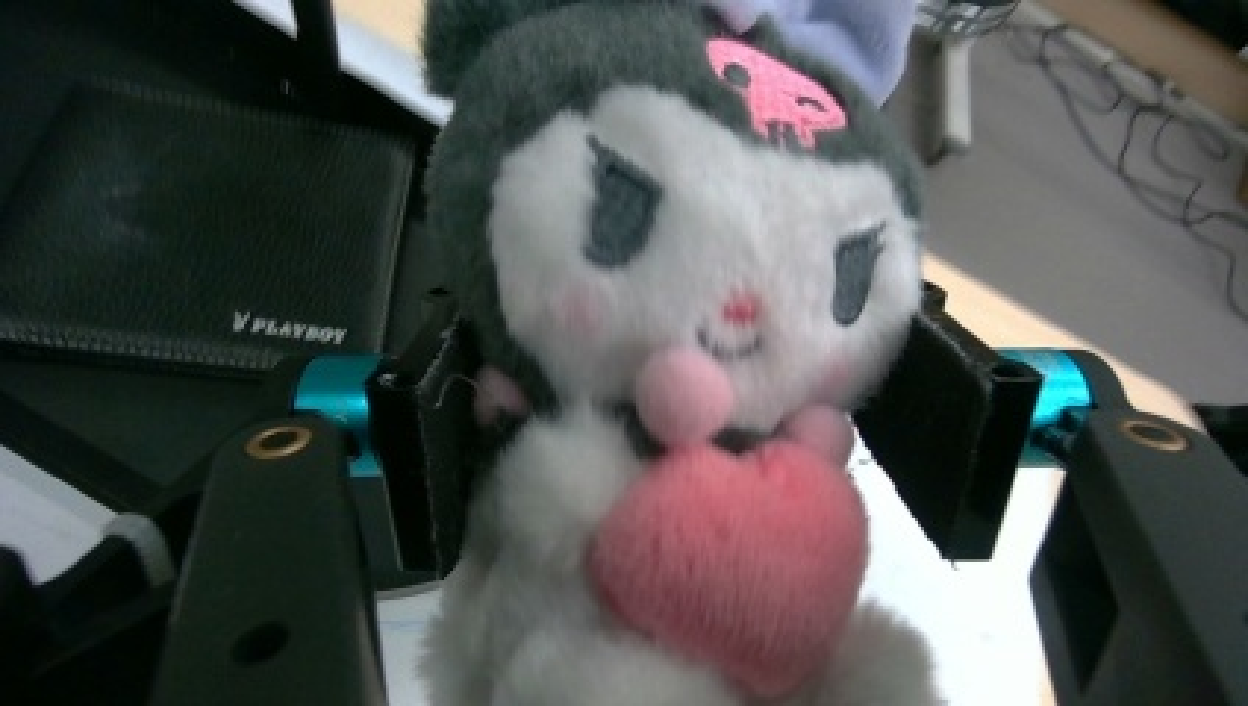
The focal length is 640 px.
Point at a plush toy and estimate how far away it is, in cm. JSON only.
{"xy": [678, 354], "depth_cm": 7.7}
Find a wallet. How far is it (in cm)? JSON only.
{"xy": [189, 233], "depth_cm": 19.9}
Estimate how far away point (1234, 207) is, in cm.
169.3
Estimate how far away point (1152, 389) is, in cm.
34.8
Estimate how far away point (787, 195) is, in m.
0.081
